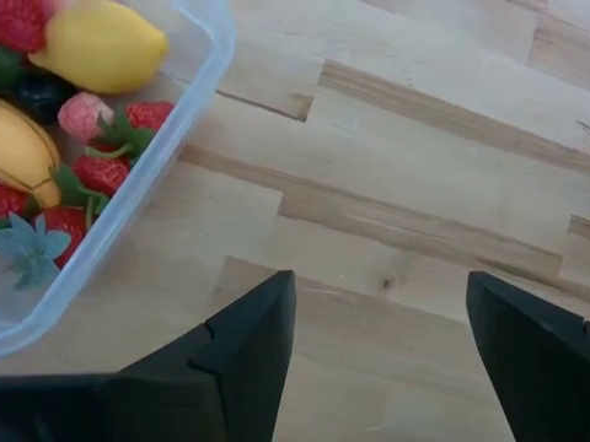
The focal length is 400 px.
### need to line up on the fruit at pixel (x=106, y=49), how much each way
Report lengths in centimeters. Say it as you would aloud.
left by thirteen centimetres and up by seven centimetres

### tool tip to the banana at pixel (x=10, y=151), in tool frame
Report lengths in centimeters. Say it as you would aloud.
left by seventeen centimetres, up by two centimetres and forward by nine centimetres

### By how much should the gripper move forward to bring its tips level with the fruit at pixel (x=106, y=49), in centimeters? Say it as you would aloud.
eleven centimetres

